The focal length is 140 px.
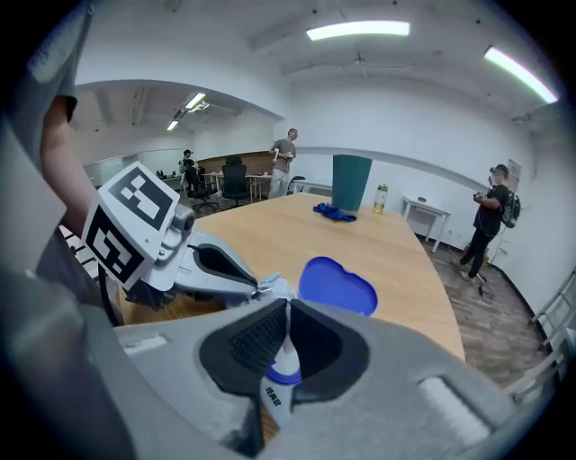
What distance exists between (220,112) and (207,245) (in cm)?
553.8

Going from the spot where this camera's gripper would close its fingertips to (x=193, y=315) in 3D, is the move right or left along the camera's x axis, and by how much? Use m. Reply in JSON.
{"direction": "left", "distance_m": 0.134}

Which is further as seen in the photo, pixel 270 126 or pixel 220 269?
pixel 270 126

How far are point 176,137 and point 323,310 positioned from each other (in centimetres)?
709.0

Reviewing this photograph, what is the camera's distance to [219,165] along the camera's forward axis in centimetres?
427.6

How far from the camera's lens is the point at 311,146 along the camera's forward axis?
2.671 metres

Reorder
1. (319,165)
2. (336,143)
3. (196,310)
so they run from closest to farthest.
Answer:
(196,310)
(336,143)
(319,165)

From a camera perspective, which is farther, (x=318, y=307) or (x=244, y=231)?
(x=244, y=231)

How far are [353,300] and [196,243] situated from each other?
0.200 m

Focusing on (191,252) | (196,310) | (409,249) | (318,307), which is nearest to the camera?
(318,307)

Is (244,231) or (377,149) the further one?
(377,149)

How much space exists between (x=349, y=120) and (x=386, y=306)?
3120mm

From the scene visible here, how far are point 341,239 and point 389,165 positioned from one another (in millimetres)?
2717

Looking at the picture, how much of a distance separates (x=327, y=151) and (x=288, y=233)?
2.866m

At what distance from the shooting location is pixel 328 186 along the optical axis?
2105mm

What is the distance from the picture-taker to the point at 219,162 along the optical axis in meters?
4.214

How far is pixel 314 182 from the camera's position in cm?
222.4

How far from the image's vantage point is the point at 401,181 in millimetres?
2060

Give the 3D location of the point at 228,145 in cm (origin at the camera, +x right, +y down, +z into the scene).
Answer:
(-208.1, -289.2, 384.9)

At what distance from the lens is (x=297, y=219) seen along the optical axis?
21.04 inches

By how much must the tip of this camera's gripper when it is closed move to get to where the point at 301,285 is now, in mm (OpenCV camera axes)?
(22, 22, 74)

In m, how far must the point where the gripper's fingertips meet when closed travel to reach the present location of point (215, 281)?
0.078

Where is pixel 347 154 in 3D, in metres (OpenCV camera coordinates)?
(1.159, -1.562, 2.396)

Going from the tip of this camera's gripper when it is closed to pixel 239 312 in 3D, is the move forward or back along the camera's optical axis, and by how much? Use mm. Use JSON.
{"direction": "back", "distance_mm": 32}

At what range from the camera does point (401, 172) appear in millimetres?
2001

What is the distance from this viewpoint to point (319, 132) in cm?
245.6

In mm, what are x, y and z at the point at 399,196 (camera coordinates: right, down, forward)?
(2116, -683, 2177)
